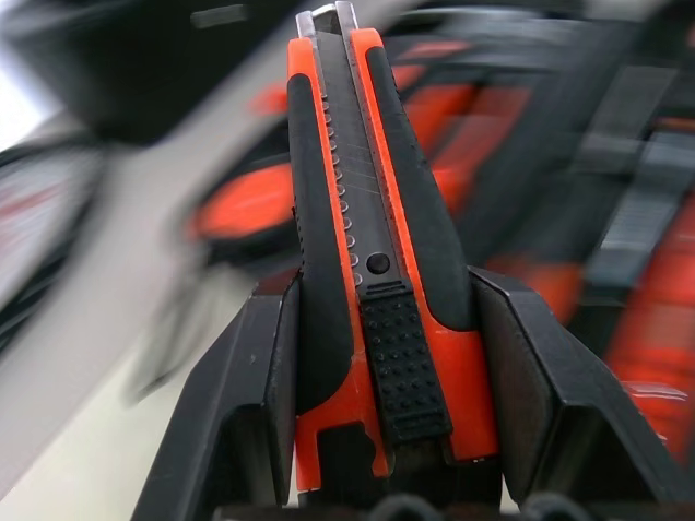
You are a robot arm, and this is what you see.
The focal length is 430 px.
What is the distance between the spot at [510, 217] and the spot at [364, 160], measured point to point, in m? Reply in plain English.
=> Measured point to point, the spot at [510, 217] and the spot at [364, 160] are 0.088 m apart.
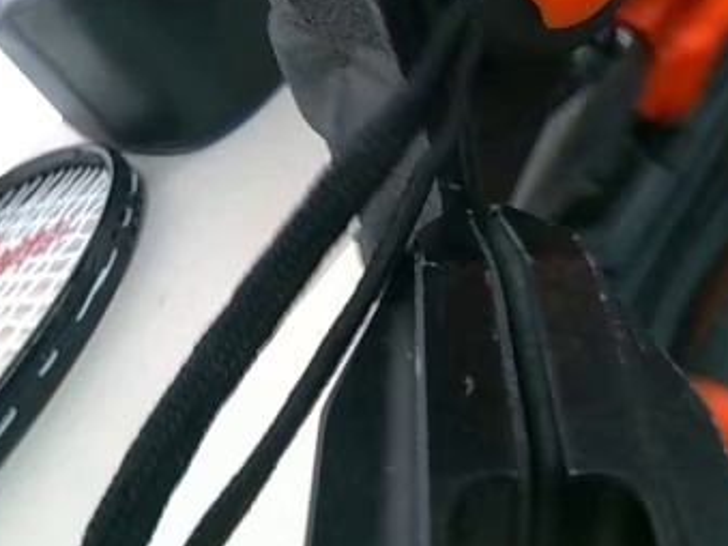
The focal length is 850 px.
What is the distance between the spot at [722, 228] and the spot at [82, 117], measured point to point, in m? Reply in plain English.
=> Measured point to point, the spot at [722, 228] and the spot at [82, 117] are 0.379 m apart.
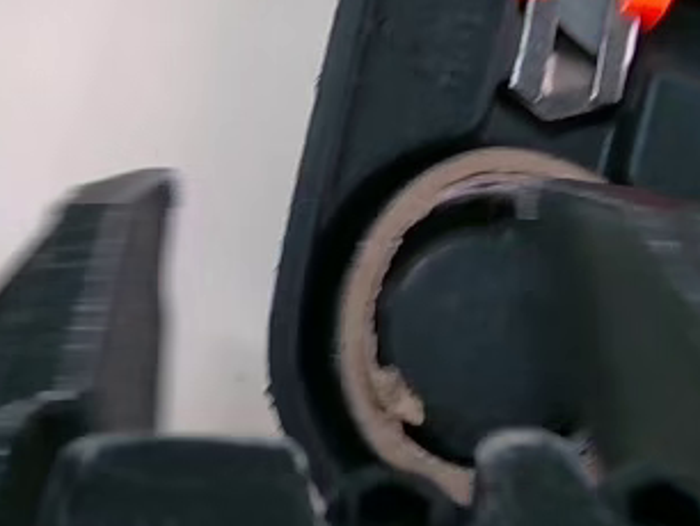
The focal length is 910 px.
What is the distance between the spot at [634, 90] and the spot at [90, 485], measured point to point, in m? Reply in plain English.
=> Measured point to point, the spot at [634, 90] and the spot at [90, 485] are 0.108 m apart.
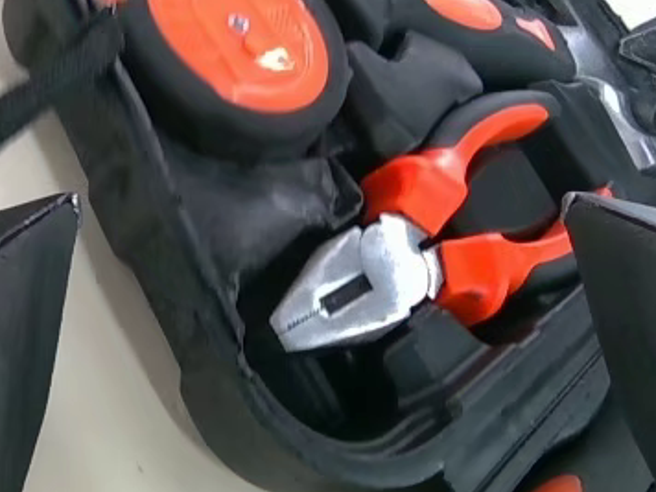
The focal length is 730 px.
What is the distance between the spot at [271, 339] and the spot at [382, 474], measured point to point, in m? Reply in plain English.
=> Measured point to point, the spot at [271, 339] and the spot at [382, 474] are 0.030 m apart.
